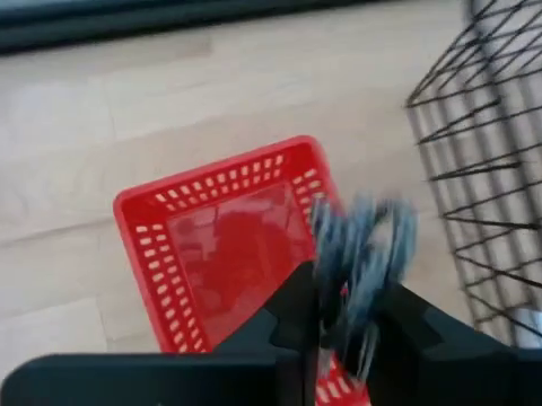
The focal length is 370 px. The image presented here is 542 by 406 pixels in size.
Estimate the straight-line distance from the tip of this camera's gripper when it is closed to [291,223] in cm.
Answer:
14.3

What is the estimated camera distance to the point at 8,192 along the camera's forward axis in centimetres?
24.0

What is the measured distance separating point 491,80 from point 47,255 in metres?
0.341

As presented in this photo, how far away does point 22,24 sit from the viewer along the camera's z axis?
23.4 centimetres

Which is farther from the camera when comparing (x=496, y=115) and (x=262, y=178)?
(x=496, y=115)

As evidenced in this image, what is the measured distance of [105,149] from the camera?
0.811 feet

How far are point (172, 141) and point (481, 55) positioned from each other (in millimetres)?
243

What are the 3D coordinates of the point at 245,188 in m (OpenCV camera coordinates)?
(-0.016, -0.009, 0.243)

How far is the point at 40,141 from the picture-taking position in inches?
9.60

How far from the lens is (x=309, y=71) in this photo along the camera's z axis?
26.3 cm

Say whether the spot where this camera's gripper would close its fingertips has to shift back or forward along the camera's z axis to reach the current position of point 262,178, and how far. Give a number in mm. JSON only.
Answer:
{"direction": "forward", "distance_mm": 129}

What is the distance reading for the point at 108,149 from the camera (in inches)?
9.74

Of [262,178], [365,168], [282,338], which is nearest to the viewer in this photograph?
[282,338]

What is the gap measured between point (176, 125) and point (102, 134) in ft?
0.157

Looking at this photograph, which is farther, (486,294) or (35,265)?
(486,294)

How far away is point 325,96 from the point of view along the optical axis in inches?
10.33

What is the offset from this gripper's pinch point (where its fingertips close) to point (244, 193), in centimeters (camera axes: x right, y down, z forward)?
(-3.5, -2.7, 14.0)

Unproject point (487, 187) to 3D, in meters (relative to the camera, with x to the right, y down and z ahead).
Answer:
(0.167, -0.012, 0.269)

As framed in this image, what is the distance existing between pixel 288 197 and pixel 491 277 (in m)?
0.168

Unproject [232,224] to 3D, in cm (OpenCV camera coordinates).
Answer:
(-2.6, 1.5, 24.8)

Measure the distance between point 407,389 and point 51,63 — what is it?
0.278 meters

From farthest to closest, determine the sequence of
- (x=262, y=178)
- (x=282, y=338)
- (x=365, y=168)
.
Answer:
(x=365, y=168) → (x=262, y=178) → (x=282, y=338)

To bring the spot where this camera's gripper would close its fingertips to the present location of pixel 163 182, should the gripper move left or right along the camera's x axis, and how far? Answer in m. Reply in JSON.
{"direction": "left", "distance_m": 0.074}

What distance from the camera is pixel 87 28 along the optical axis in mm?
236

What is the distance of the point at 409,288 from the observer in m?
0.259

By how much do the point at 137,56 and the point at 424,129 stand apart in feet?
0.688

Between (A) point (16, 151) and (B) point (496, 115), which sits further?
(B) point (496, 115)
